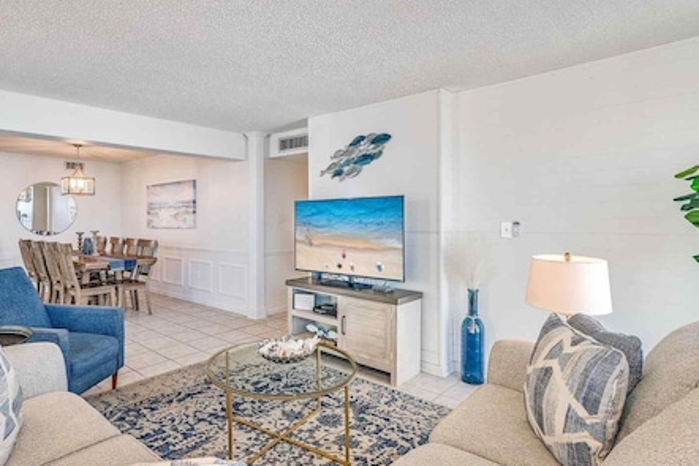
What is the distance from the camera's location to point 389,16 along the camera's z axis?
2.22 meters

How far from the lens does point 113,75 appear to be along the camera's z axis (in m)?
2.80

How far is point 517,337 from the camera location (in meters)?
3.54

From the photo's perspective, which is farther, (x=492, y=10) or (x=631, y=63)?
(x=631, y=63)

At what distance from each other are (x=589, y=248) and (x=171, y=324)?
14.1 ft

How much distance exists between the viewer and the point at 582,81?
3.18m

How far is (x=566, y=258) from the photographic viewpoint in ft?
7.58

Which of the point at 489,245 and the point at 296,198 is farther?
the point at 296,198

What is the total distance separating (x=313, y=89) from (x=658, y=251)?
266 centimetres

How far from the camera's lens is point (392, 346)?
341 cm

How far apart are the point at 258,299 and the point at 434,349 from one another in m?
2.42

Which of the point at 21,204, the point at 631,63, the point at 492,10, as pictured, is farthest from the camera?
the point at 21,204

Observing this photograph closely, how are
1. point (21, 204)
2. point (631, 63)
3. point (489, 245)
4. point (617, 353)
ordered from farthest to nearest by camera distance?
point (21, 204) → point (489, 245) → point (631, 63) → point (617, 353)

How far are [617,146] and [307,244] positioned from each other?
8.37 ft

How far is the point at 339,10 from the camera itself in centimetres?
210

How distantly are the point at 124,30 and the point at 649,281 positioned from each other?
3626 mm

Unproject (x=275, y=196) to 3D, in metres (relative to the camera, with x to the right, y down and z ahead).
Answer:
(-1.03, -0.50, 5.47)

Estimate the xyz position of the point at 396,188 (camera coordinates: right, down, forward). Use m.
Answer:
(0.39, -0.41, 3.83)

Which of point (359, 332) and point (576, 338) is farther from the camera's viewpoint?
point (359, 332)

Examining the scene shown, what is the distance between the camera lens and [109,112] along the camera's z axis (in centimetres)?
373

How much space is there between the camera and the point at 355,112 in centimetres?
406

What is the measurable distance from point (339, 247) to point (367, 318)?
0.71m

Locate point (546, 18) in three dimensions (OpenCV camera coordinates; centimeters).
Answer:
(105, -118, 238)
